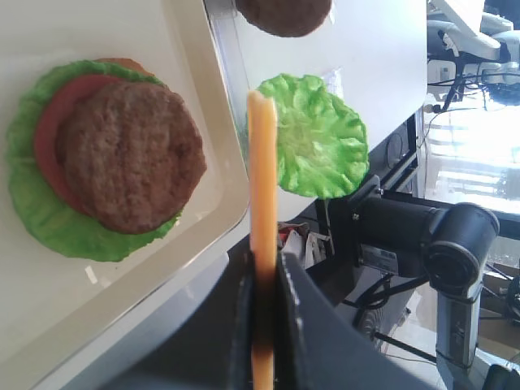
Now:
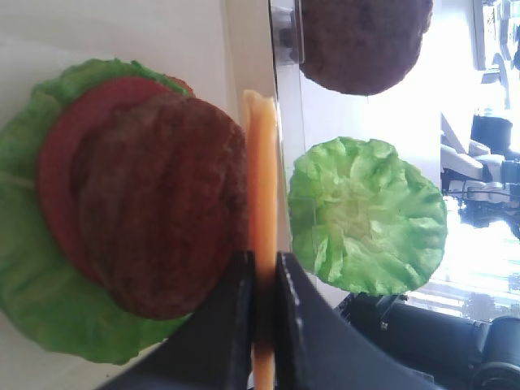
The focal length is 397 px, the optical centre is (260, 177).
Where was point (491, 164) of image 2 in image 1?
[510, 42]
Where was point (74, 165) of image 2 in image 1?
[56, 146]
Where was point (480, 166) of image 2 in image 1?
[497, 45]
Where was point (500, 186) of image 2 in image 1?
[516, 66]
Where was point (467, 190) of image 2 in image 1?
[482, 73]
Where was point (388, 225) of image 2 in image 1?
[326, 144]
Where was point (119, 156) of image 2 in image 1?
[82, 138]
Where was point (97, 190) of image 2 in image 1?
[73, 162]
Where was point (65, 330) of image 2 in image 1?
[76, 244]
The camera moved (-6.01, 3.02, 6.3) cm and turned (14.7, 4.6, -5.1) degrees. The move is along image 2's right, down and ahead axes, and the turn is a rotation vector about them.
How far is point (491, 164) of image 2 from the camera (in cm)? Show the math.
Match in image 1: (510, 42)
Lens distortion: small
Corrected for the turn = (510, 42) rotated by (-14.7, -4.6, 5.1) degrees = (464, 171)
Disparity in x = 464 − 491 = -27 px
Pixels from centre = 464 − 260 = 204 px
Depth = (focal length × move right − pixels from centre × move ahead) ÷ disparity = (397 × (-6.01) − 204 × 6.3) ÷ (-27) = (-2385.97 − 1285.2) ÷ (-27) = -3671.17 ÷ (-27) = 136.0 cm
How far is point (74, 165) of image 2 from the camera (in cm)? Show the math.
Match in image 1: (56, 146)
Lens distortion: small
Corrected for the turn = (56, 146) rotated by (-14.7, -4.6, 5.1) degrees = (11, 229)
Disparity in y = 229 − 165 = 64 px
Pixels from centre = 229 − 177 = 52 px
Depth = (focal length × move down − pixels from centre × move ahead) ÷ disparity = (397 × 3.02 − 52 × 6.3) ÷ 64 = (1198.94 − 327.6) ÷ 64 = 871.34 ÷ 64 = 13.6 cm
